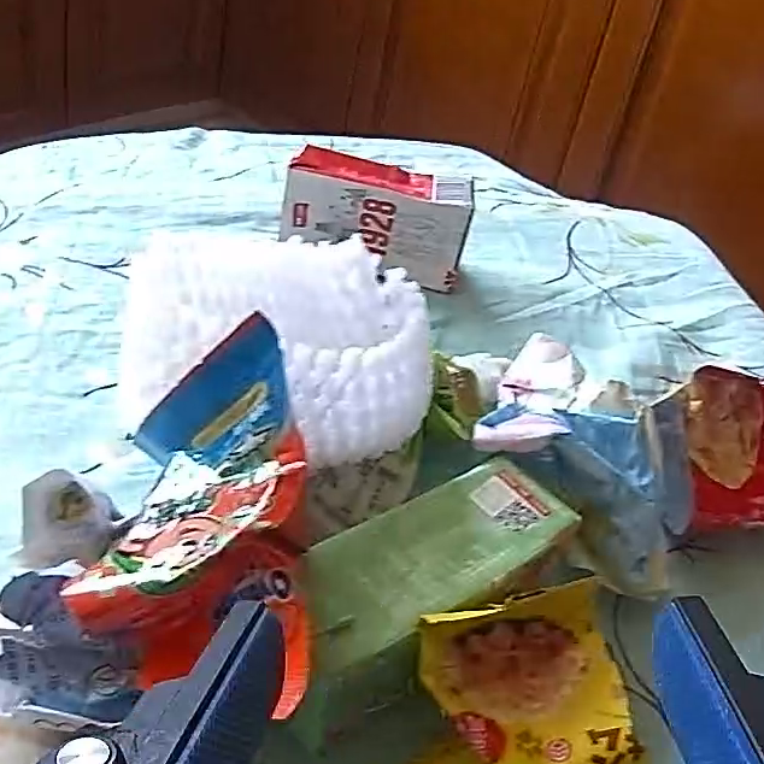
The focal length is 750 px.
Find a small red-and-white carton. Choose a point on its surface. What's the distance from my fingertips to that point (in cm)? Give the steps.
Where the fingertips would meet: pixel (459, 615), depth ≈ 13.1 cm
Small red-and-white carton: pixel (413, 219), depth ≈ 32.8 cm
Forward = object depth - fingertip depth = 32.8 - 13.1 = 19.7 cm
Right of the fingertips ≈ -2.1 cm
Down from the fingertips ≈ -12.6 cm
Straight-line distance = √(forward² + right² + down²) = √(19.7² + (-2.1)² + (-12.6)²) = 23.5 cm
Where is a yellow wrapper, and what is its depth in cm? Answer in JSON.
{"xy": [528, 682], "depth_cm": 16.6}
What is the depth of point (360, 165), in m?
0.332
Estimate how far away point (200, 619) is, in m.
0.148
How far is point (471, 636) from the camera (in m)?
0.165
